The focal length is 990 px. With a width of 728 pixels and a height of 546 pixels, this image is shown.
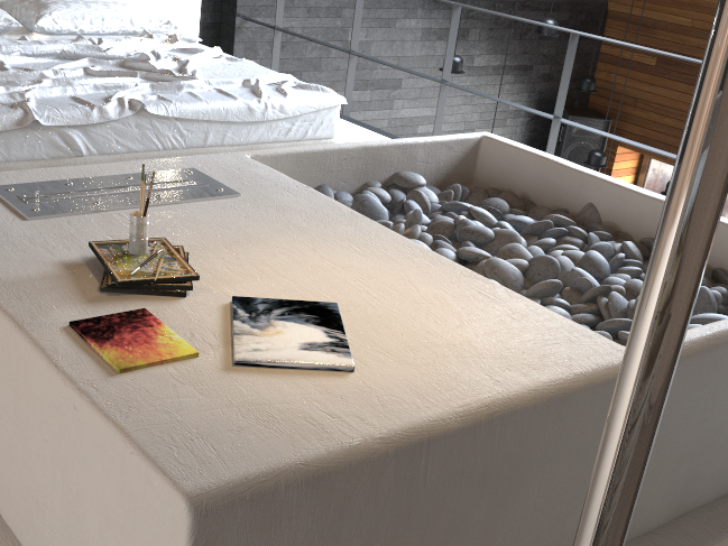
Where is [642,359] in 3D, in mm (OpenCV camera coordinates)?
(121, 38, 439)

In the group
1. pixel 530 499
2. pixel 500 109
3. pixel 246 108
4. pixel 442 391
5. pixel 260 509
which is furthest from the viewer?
pixel 500 109

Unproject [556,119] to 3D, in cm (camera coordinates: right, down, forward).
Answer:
(108, -86, 573)

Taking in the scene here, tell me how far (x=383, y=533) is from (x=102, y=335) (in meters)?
0.73

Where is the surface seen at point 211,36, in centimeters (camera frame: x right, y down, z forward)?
(-123, -190, 809)

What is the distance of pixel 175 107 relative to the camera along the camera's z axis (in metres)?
4.08

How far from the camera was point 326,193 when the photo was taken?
12.9 feet

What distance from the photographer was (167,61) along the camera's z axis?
480cm

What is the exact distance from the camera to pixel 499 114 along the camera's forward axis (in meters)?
10.3

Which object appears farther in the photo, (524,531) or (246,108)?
(246,108)

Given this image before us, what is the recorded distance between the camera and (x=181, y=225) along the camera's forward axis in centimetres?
287

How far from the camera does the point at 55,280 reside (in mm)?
2389

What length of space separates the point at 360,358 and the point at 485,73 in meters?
8.12

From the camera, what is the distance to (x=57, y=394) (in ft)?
6.52

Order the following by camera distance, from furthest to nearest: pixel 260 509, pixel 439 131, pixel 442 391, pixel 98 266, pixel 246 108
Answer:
1. pixel 439 131
2. pixel 246 108
3. pixel 98 266
4. pixel 442 391
5. pixel 260 509

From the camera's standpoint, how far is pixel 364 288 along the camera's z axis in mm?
2607

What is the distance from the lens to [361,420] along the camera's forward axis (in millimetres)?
1954

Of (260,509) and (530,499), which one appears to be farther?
(530,499)

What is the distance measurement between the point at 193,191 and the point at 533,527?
4.99 ft

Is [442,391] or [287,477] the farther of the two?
[442,391]

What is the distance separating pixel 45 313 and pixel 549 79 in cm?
903

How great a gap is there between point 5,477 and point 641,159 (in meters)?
9.91

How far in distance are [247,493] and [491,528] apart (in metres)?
0.74
